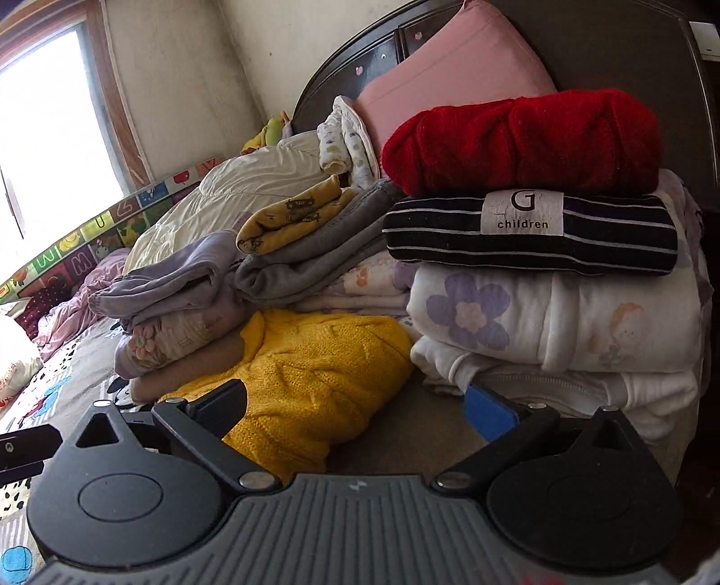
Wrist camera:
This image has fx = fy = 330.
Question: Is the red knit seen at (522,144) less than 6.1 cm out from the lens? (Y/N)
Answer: N

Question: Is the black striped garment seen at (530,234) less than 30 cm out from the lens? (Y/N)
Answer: Y

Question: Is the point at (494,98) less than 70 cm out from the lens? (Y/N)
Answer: Y

